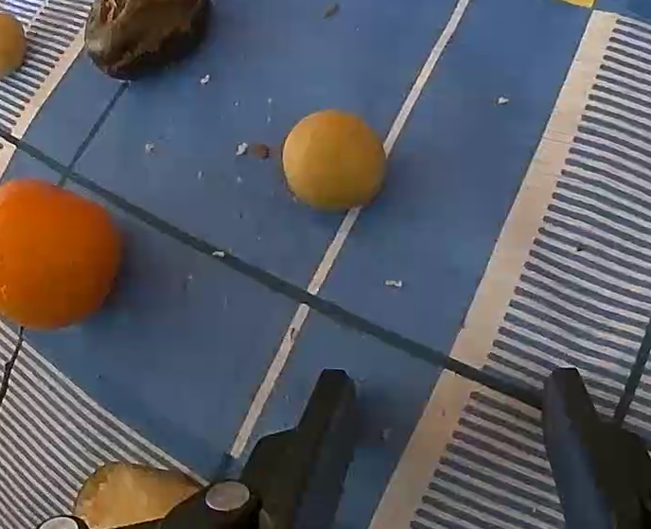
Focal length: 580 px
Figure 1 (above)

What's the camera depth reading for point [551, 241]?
That's 12.6 cm.
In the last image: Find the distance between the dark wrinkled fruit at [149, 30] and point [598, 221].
It comes to 13.8 cm.
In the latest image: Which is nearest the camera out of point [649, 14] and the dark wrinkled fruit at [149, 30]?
Looks like point [649, 14].
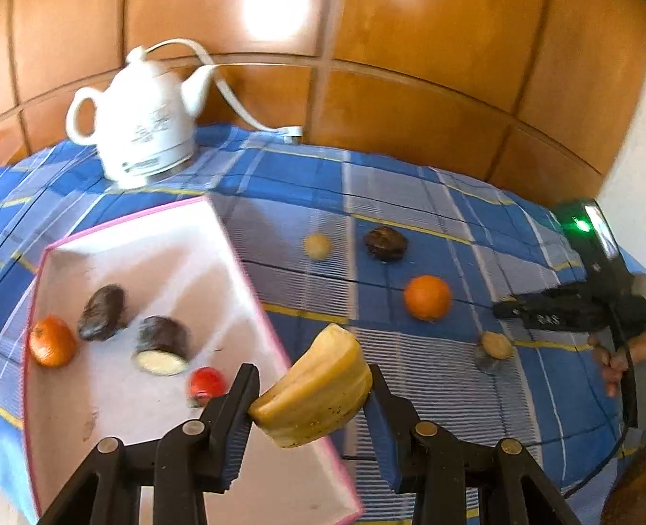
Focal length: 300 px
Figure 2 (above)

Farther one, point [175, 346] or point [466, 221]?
The farther one is point [466, 221].
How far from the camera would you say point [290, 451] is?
Depth: 15.1 cm.
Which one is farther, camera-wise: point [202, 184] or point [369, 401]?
Point [202, 184] is more distant.
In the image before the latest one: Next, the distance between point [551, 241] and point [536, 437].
Estimated: 4.5 cm.
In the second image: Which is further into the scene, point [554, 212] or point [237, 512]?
Point [554, 212] is deeper.
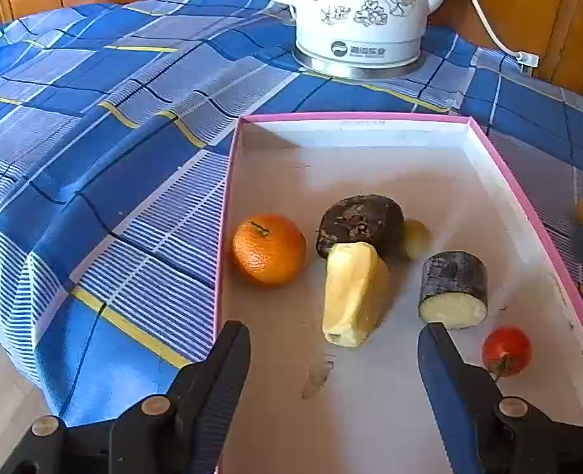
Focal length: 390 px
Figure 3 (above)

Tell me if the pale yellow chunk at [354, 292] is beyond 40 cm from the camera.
No
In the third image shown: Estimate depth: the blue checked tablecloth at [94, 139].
That's 31.4 cm.
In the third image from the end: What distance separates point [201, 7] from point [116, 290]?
It comes to 8.8 cm.
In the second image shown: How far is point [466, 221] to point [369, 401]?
About 38.4 cm, straight-line.
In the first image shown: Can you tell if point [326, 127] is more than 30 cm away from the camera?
No
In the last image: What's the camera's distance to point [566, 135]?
Somewhere near 33.6 cm.
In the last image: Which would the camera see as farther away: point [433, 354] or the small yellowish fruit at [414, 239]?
The small yellowish fruit at [414, 239] is deeper.
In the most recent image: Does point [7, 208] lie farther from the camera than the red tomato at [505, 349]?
Yes
